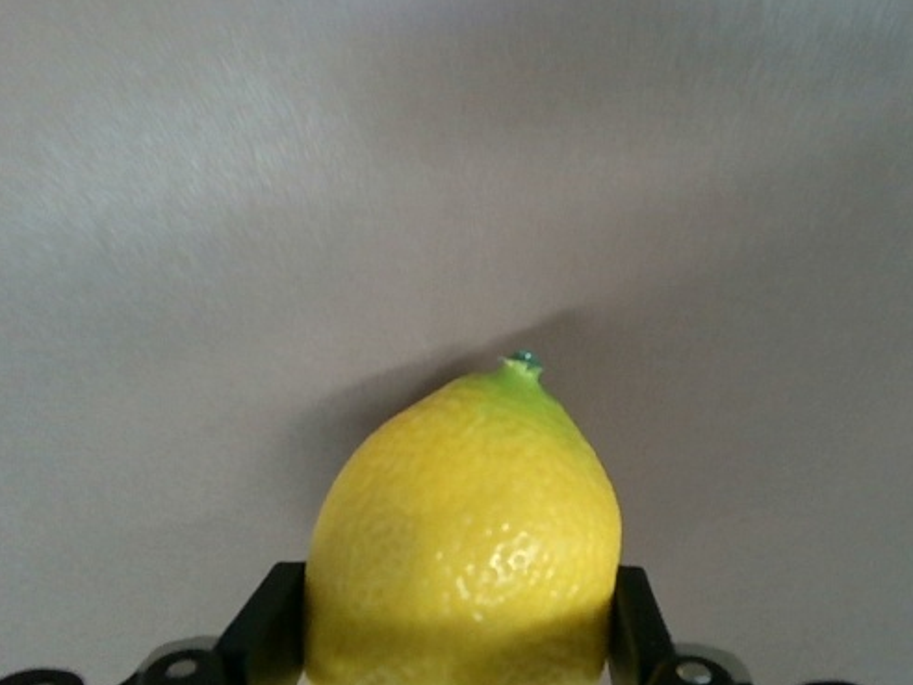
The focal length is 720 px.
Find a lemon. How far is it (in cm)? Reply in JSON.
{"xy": [466, 552], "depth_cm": 12.7}
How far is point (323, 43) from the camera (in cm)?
14.9
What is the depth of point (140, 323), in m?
0.165
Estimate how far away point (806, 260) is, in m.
0.165
